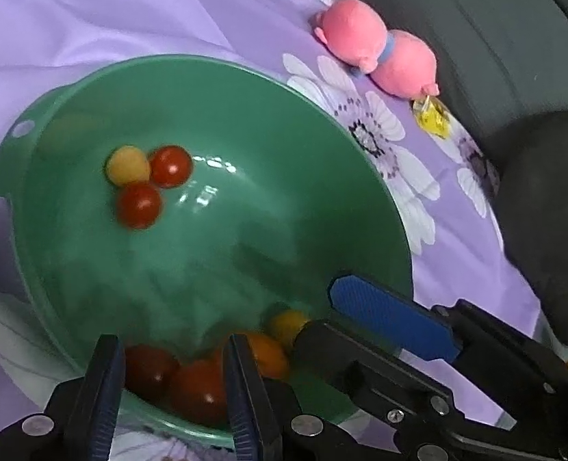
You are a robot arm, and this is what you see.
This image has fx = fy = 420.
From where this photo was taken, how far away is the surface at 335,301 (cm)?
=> roughly 16.7 centimetres
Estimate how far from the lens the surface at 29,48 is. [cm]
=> roughly 24.6 centimetres
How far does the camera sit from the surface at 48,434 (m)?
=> roughly 0.066 metres
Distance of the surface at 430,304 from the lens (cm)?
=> roughly 36.5 centimetres
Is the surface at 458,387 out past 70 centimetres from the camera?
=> no
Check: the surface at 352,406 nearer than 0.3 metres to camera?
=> yes
